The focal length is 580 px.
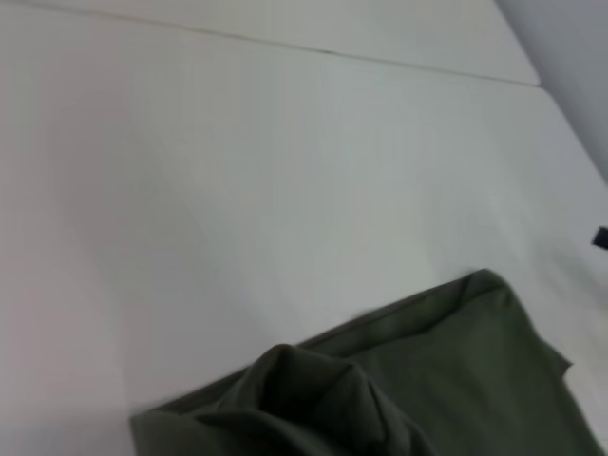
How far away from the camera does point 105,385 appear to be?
28.2 centimetres

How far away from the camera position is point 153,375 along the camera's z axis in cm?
29.8

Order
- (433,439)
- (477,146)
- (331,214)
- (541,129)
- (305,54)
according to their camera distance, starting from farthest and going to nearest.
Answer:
(541,129) > (477,146) > (305,54) > (331,214) > (433,439)

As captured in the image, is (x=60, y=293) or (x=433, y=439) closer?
(x=60, y=293)

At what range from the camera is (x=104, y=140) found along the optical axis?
0.351m

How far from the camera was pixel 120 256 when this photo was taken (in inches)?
12.58

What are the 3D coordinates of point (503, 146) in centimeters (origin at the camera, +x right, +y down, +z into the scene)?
(24.3, -10.2, 68.9)

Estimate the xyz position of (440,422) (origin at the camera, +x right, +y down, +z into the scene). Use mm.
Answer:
(91, 122, 375)

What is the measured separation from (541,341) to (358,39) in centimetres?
34.3

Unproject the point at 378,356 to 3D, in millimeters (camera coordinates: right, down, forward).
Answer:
(52, 81, 377)

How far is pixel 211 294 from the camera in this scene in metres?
0.342

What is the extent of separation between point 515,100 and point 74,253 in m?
0.655

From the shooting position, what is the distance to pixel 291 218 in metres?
0.414

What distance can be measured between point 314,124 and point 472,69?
0.354 meters

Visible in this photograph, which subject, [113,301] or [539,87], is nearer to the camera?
[113,301]

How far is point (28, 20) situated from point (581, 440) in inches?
19.38

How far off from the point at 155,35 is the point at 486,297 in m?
0.329

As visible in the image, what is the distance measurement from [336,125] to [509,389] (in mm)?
252

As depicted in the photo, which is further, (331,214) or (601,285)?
(601,285)

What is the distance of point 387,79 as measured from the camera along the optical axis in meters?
0.596

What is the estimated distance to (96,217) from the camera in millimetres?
323

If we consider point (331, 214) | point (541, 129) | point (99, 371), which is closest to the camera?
point (99, 371)

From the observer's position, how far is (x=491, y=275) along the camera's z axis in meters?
0.514
